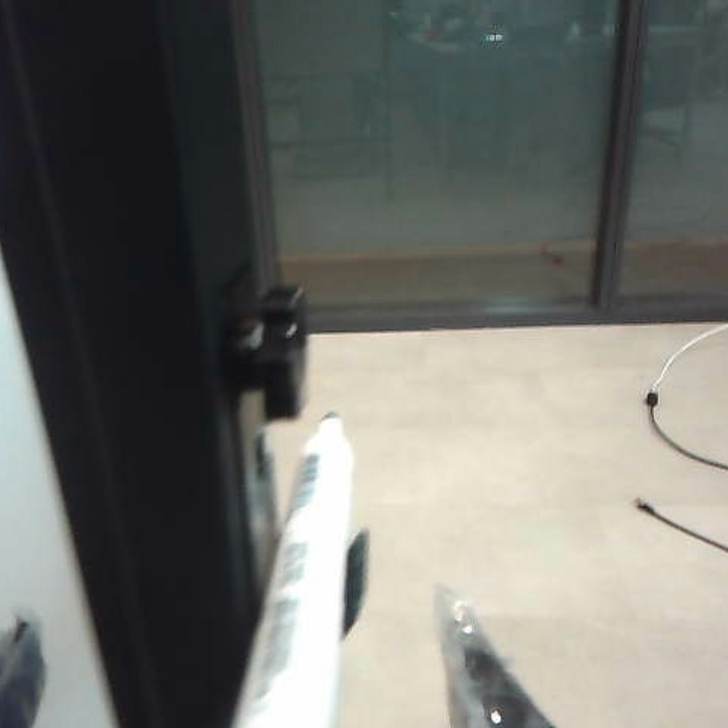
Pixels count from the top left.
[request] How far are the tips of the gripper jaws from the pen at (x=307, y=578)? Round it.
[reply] 0.04 metres
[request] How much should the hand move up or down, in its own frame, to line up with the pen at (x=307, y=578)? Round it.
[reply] 0.03 metres down
